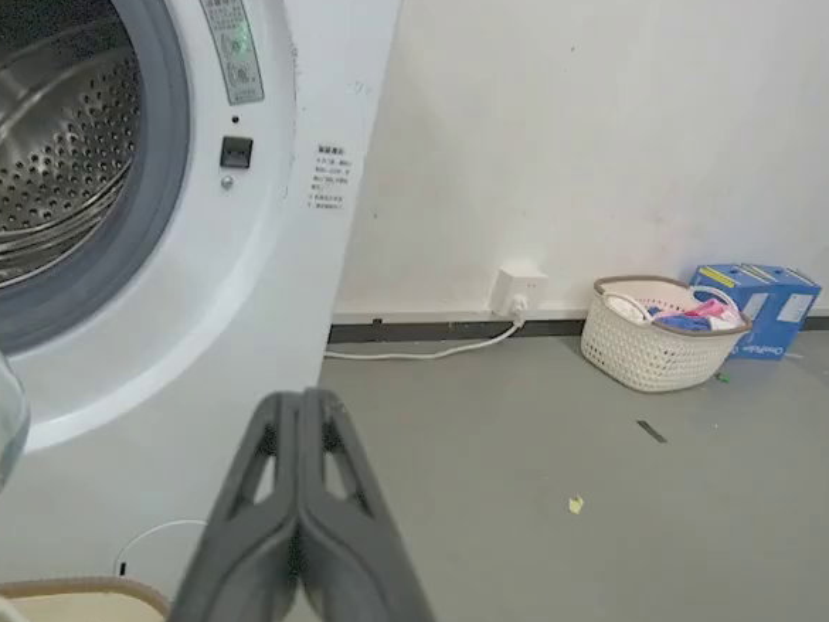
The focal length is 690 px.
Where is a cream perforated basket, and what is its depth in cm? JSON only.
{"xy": [658, 359], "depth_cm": 132.6}
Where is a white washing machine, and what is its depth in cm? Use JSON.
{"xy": [41, 40], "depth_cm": 71.7}
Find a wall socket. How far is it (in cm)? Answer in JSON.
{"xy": [520, 278], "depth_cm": 133.7}
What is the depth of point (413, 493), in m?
0.971
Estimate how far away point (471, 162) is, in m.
1.191
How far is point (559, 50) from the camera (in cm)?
112.9
